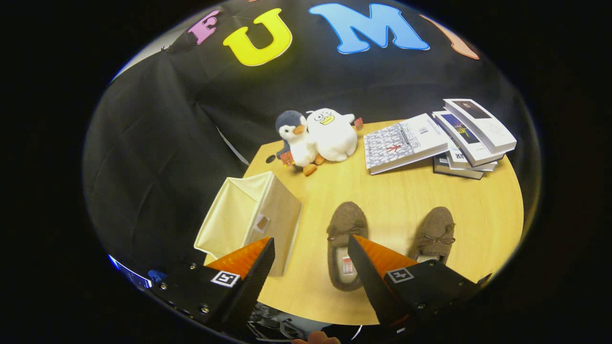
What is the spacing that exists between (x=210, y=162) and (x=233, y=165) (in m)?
0.186

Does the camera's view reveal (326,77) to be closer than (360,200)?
No

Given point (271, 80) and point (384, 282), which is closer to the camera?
point (384, 282)

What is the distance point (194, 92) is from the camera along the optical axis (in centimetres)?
62.3

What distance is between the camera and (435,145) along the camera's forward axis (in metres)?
0.292

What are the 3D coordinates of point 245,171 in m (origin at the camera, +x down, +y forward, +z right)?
(-0.058, 1.127, -0.499)

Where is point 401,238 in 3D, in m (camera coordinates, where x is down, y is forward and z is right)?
(0.154, 0.282, 0.203)

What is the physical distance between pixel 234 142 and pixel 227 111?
28.6cm

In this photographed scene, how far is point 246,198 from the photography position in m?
0.497

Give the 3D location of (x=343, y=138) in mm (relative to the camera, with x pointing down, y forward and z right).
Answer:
(-138, 451, 100)

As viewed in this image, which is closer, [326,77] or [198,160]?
[326,77]

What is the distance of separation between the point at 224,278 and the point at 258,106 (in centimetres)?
79.8

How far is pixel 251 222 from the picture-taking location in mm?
264

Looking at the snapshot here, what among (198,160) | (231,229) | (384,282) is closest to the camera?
(384,282)

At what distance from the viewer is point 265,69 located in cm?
47.5

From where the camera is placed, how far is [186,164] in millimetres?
733

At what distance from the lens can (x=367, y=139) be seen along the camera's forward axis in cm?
49.4

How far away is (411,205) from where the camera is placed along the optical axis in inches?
12.56

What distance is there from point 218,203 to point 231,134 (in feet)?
2.340

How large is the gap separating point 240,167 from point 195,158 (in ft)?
1.215

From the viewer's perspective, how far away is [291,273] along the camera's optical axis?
328 millimetres

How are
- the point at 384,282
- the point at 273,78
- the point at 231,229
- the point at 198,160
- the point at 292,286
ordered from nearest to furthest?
the point at 384,282 → the point at 292,286 → the point at 231,229 → the point at 273,78 → the point at 198,160

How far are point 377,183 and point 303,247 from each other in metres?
0.280
